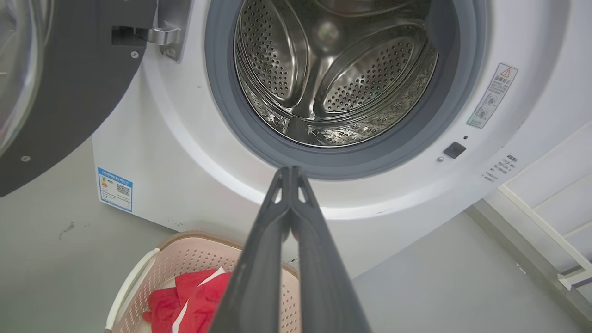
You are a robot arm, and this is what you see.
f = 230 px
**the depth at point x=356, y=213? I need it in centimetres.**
Roughly 42.3 centimetres

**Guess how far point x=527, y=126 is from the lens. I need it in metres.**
Roughly 0.282 metres

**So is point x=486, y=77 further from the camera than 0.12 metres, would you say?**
Yes

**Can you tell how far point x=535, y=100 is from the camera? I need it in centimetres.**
Roughly 26.5 centimetres

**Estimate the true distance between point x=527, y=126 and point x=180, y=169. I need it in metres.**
Roughly 0.515 metres

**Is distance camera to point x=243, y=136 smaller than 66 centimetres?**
Yes

